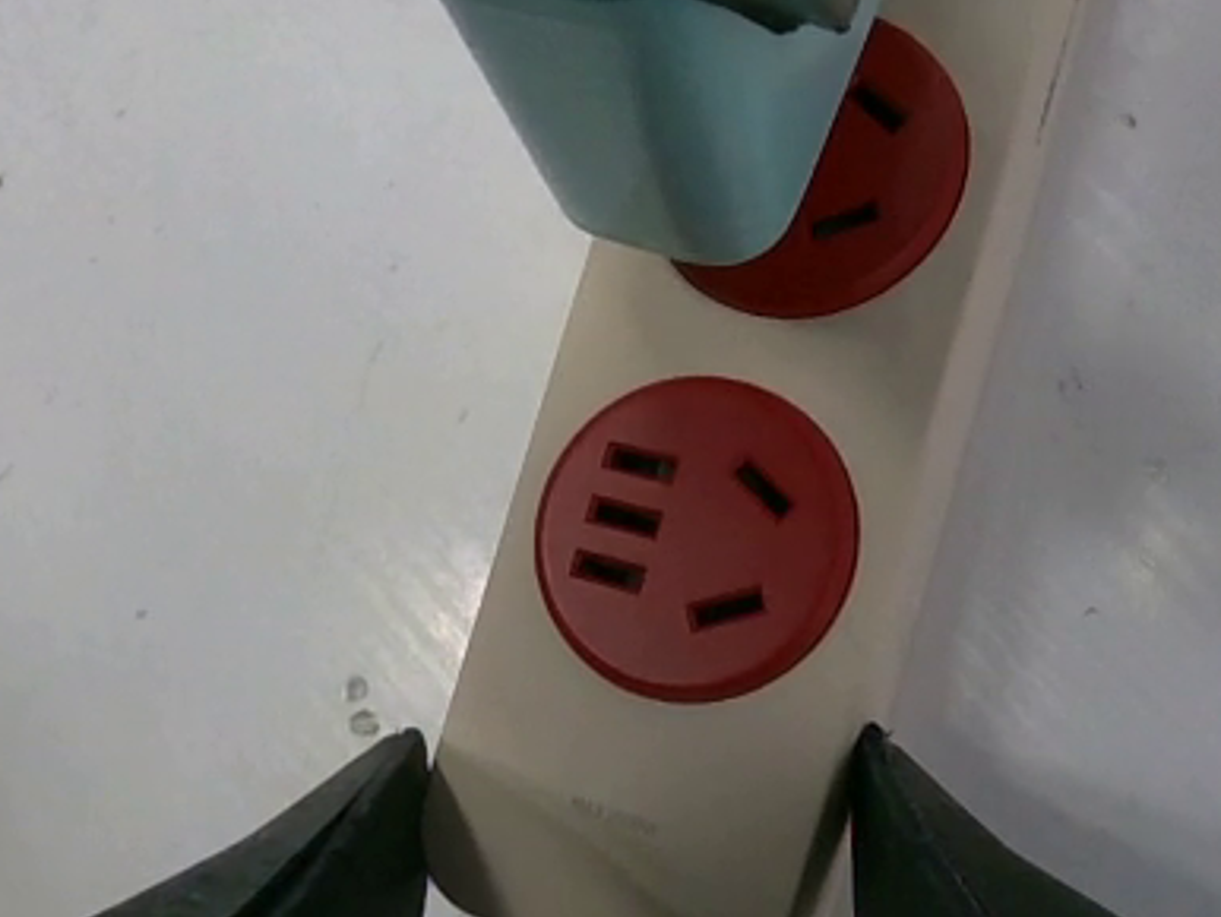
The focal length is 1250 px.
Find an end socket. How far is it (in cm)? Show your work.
Pixel: (700, 539)
Edges: (697, 377), (697, 700)
Span in the image = 700 - 377 = 323 px
Actual span ≈ 3.5 cm
Distance from the camera = focal length · actual span / span in the image = 1250 · 3.5 / 323 = 13.5 cm
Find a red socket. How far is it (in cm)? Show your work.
Pixel: (865, 181)
Edges: (759, 315), (951, 80)
Span in the image = √((951 - 759)² + (315 - 80)²) = 303 px
Actual span ≈ 3.3 cm
Distance from the camera = focal length · actual span / span in the image = 1250 · 3.3 / 303 = 13.6 cm
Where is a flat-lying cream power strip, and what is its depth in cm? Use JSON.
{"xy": [602, 836], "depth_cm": 13.6}
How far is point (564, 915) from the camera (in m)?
0.14
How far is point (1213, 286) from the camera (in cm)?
15.4
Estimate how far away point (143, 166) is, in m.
0.20
